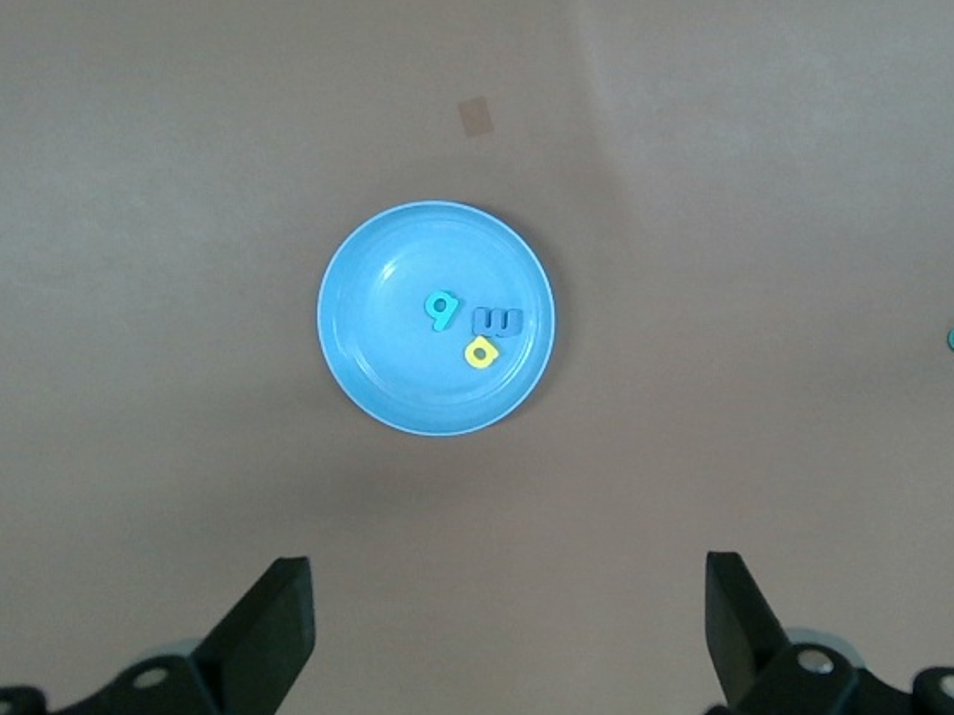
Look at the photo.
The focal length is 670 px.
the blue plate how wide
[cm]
19.8

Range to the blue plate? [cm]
57.6

